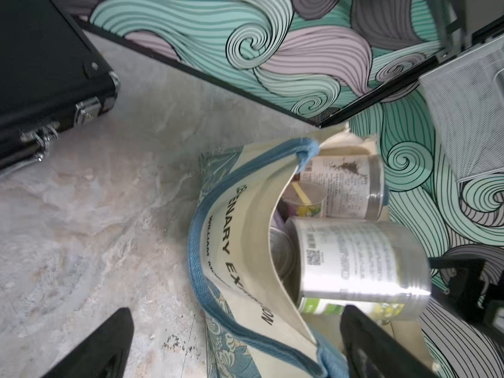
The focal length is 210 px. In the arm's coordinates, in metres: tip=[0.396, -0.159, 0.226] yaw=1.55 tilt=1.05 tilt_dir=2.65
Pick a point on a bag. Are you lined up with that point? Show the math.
Bag: at (262, 341)
Going straight down, the gripper lands at: (123, 301)
Error right in the picture ≈ 0.078 m
Error up in the picture ≈ -0.026 m
Picture right, in the arm's axes = (cos(yaw), sin(yaw)) = (cos(1.55), sin(1.55)) = (0.021, 1.000)
Picture up, in the arm's axes = (-sin(yaw), cos(yaw)) = (-1.000, 0.021)
Move = error right × picture right + error up × picture up = 0.078 × (0.021, 1.000) + (-0.026) × (-1.000, 0.021) = (0.028, 0.077) m
Goal = tip + move = (0.396, -0.159) + (0.028, 0.077) = (0.424, -0.082) m
Distance to move = √(0.028² + 0.077²) = 0.082 m
Lined up (within 0.02 m)? 0.082 ≥ 0.02, so no
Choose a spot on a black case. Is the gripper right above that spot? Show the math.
Black case: at (27, 80)
Going straight down, the gripper lands at: (123, 301)
Error right in the picture ≈ -0.133 m
Error up in the picture ≈ 0.179 m
Picture right, in the arm's axes = (cos(yaw), sin(yaw)) = (cos(1.55), sin(1.55)) = (0.021, 1.000)
Picture up, in the arm's axes = (-sin(yaw), cos(yaw)) = (-1.000, 0.021)
Move = error right × picture right + error up × picture up = -0.133 × (0.021, 1.000) + 0.179 × (-1.000, 0.021) = (-0.182, -0.129) m
Goal = tip + move = (0.396, -0.159) + (-0.182, -0.129) = (0.214, -0.288) m
Distance to move = √((-0.182)² + (-0.129)²) = 0.223 m
Lined up (within 0.02 m)? 0.223 ≥ 0.02, so no
